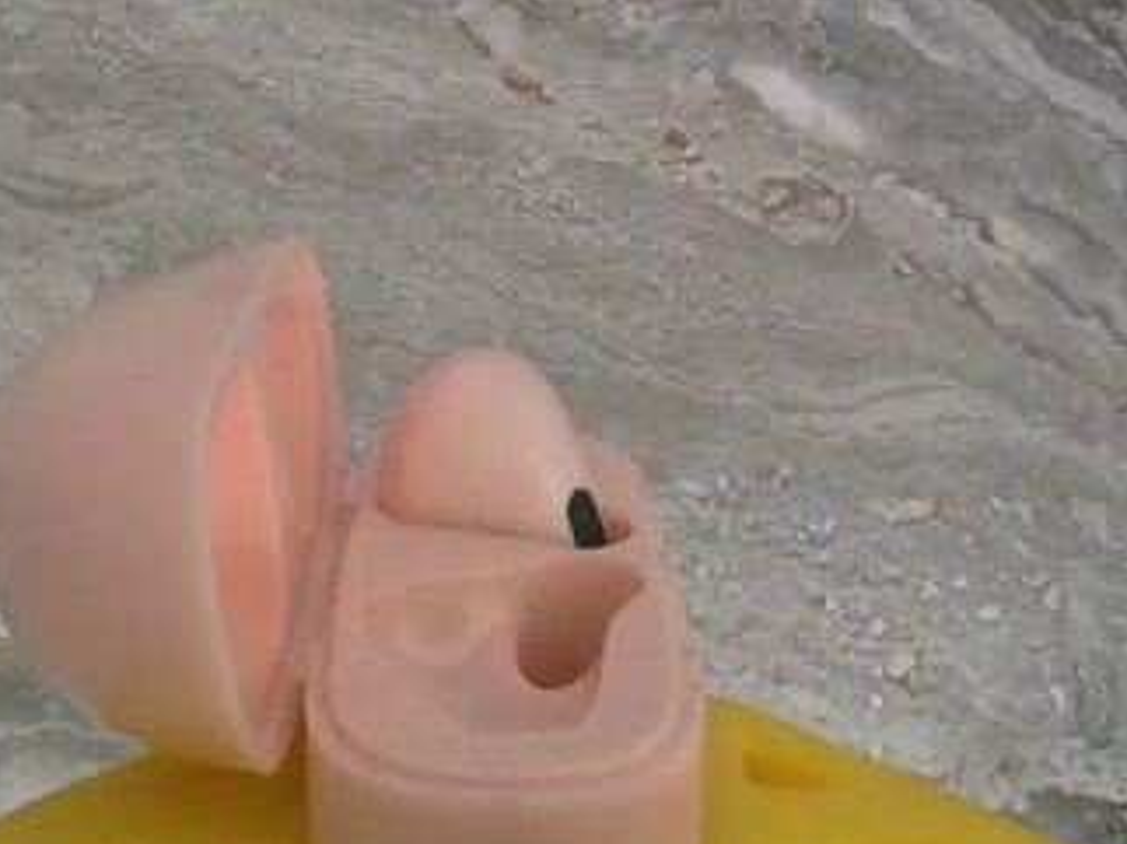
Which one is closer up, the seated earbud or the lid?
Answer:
the lid
